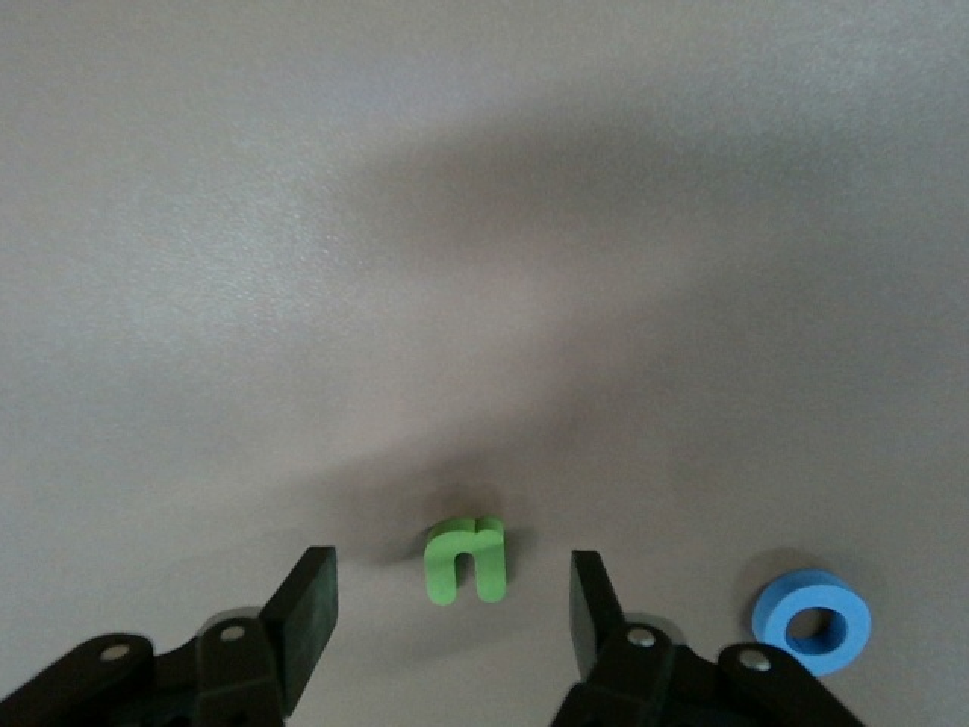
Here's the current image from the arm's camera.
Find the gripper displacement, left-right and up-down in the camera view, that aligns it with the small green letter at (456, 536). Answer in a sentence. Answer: Shift it 0.0 inches to the right and 0.5 inches up.
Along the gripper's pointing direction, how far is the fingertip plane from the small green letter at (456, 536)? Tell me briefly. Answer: 0.3 inches ahead.
